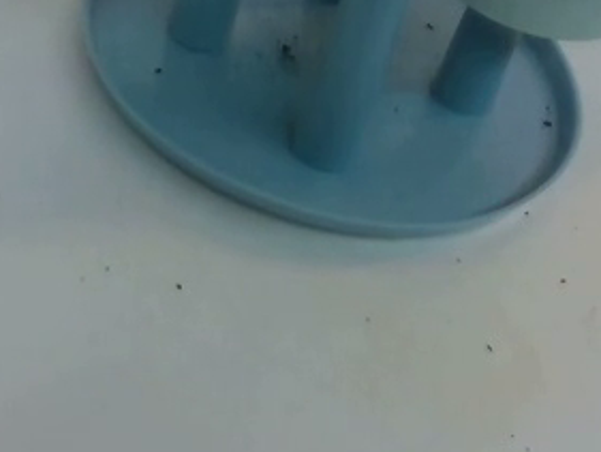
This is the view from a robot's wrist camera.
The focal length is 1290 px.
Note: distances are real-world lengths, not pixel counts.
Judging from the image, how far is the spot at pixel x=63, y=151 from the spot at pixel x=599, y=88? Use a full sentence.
The actual distance between the spot at pixel x=63, y=151 and the spot at pixel x=599, y=88 is close to 225 millimeters.
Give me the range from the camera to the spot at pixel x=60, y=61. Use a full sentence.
The camera is separated from the spot at pixel x=60, y=61 by 461 millimeters.
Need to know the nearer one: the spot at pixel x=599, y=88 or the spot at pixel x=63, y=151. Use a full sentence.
In this photo, of the spot at pixel x=599, y=88 and the spot at pixel x=63, y=151, the one closer to the camera is the spot at pixel x=63, y=151.
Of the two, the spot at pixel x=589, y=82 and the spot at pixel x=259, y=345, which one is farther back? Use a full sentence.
Given the spot at pixel x=589, y=82 and the spot at pixel x=259, y=345, the farther one from the lens is the spot at pixel x=589, y=82.
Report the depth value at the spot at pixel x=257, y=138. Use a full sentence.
Judging by eye, the spot at pixel x=257, y=138 is 443 millimeters from the camera.
